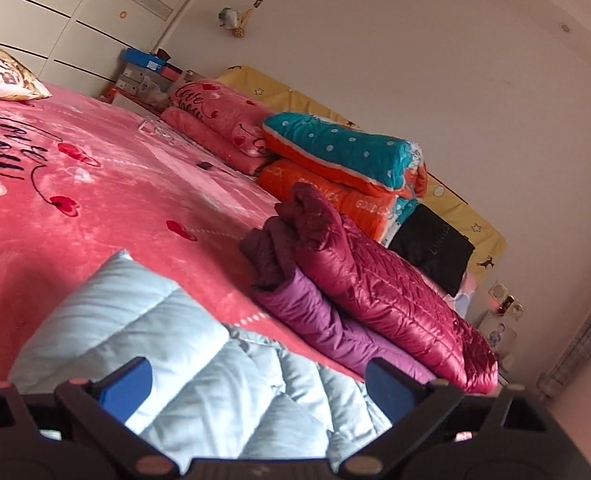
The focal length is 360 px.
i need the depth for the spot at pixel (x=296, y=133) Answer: 1.398 m
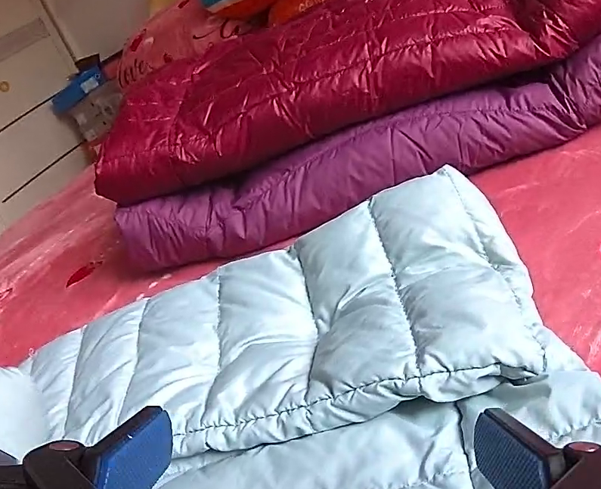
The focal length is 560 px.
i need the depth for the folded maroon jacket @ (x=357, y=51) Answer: 0.434 m
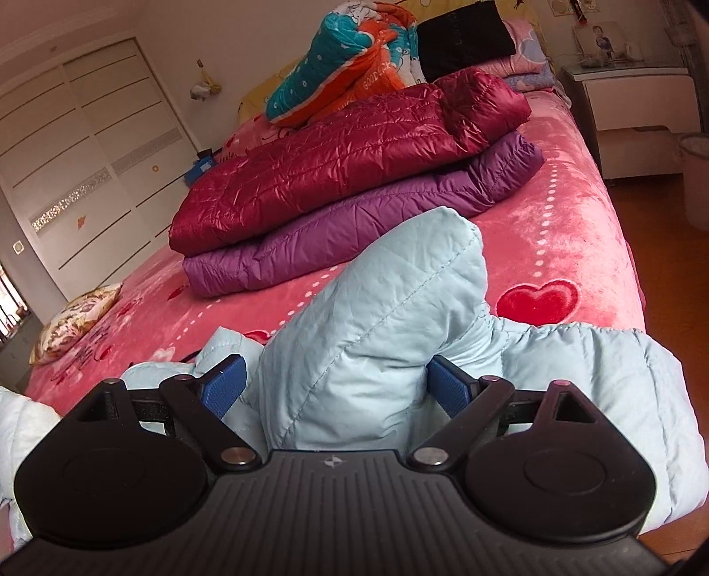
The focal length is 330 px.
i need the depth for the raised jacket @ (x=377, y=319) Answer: 0.113 m
